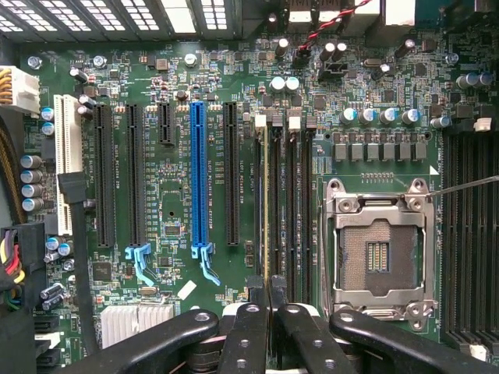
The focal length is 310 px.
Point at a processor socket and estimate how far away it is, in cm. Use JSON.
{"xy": [376, 253], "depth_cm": 20.2}
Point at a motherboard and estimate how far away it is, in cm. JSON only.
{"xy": [236, 160], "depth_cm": 19.9}
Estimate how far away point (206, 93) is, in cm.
20.0
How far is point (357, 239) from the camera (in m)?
0.202
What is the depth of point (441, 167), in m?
0.204
